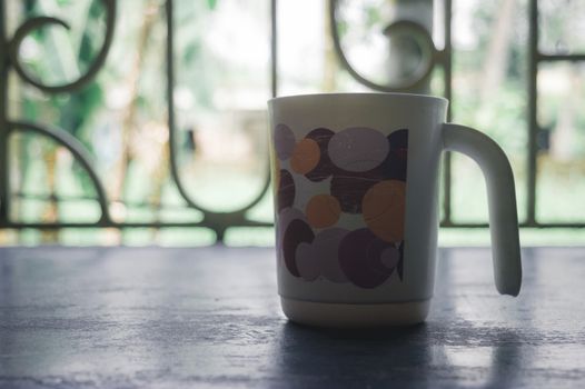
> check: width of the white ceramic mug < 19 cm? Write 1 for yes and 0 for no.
1
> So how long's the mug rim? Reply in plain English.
Roughly 7.8 cm.
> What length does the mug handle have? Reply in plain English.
Somewhere around 7.8 cm.
